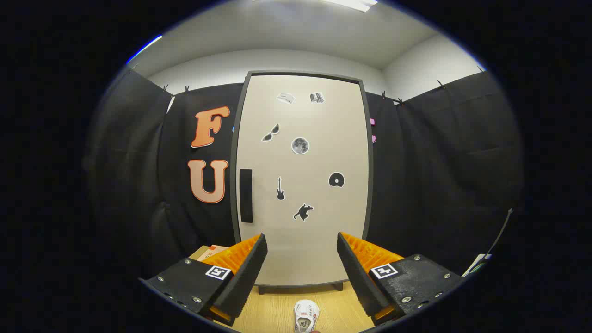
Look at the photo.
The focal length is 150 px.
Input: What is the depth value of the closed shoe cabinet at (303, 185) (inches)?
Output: 13.9 in
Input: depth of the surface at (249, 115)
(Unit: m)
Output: 0.341 m
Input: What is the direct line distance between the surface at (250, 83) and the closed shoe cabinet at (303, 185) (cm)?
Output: 35.1 cm
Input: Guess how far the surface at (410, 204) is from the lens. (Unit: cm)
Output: 80.8 cm
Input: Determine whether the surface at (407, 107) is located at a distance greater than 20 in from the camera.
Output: yep
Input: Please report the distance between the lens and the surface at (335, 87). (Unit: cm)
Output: 36.0 cm
